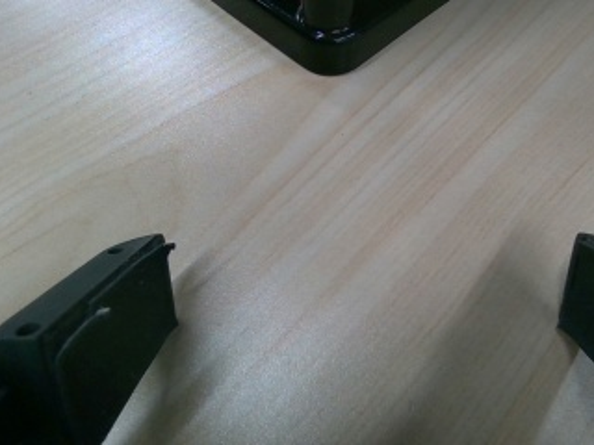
Operator: So how far away from us is pixel x=385, y=406 in this picture?
Robot: The picture puts pixel x=385, y=406 at a depth of 0.088 meters.
Operator: Which of pixel x=466, y=119 and pixel x=156, y=345 is the camera farther from?
Robot: Comparing pixel x=156, y=345 and pixel x=466, y=119, the more distant object is pixel x=466, y=119.
Operator: Where along the depth axis is pixel x=405, y=71, counting from the camera?
Robot: Looking through the camera, pixel x=405, y=71 is about 0.131 meters away.
Operator: In three-dimensional space, how far apart are pixel x=80, y=82 and pixel x=489, y=39?
Robot: Between pixel x=80, y=82 and pixel x=489, y=39, the distance is 0.139 meters.
Operator: More than 0.08 meters between the camera and pixel x=231, y=210? Return a boolean.
Robot: True
